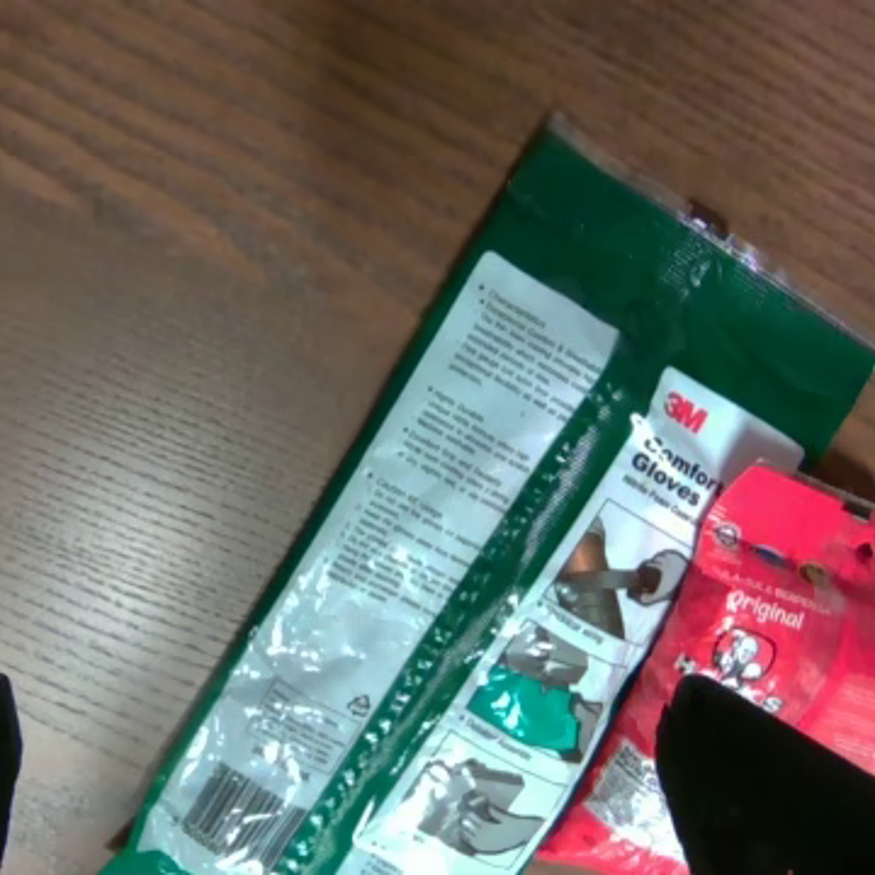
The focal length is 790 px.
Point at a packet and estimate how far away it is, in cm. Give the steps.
Position in the image: (616, 368)
Opposite edges: (326, 492), (620, 683)
Apparent span = sqrt((620 - 326)**2 + (683 - 492)**2) = 351 px
Real span ~ 11.9 cm
Depth = focal length * real span / apparent span = 790 * 11.9 / 351 = 26.8 cm
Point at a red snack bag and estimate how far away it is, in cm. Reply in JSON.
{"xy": [832, 616], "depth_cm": 24.9}
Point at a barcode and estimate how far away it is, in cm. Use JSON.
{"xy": [239, 822], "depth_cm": 27.9}
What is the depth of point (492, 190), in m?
0.248
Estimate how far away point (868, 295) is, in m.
0.259
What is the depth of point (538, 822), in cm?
27.7
